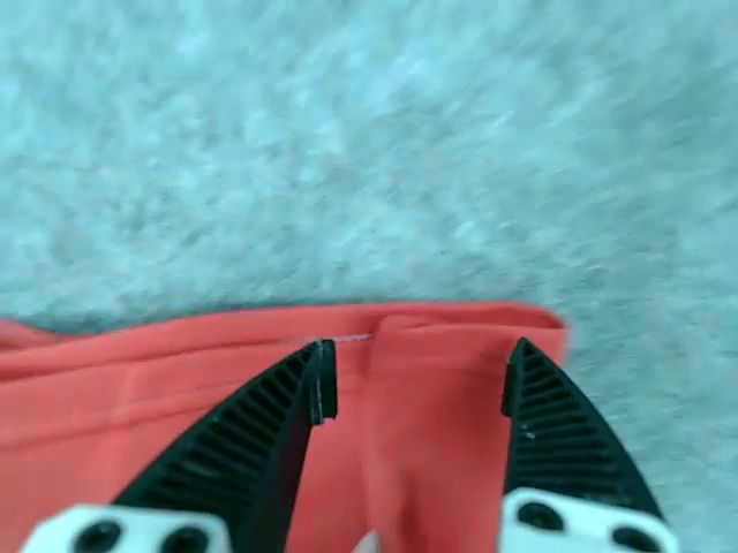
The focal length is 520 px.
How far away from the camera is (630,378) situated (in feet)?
0.548

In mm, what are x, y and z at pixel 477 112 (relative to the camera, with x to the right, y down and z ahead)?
(32, -41, 136)

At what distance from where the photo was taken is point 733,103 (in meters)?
0.140

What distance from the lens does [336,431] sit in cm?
15.0

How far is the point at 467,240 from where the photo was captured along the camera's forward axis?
14.7 centimetres

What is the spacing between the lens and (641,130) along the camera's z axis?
0.460 ft

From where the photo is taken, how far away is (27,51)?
0.123 metres

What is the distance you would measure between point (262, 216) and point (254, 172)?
0.012m

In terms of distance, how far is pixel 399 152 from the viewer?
138mm

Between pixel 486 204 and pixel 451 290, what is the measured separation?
26mm

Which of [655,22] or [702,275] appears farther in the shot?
[702,275]

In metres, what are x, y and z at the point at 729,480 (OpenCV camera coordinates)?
(0.129, 0.073, 0.180)

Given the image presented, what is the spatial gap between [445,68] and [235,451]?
0.101 meters

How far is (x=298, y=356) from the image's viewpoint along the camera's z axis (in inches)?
4.81

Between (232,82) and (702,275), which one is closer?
(232,82)

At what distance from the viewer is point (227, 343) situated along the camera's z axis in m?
0.140

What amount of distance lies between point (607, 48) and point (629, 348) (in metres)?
0.088

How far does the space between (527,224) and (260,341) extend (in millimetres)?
81

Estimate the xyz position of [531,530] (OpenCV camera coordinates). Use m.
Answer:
(0.024, 0.035, 0.071)
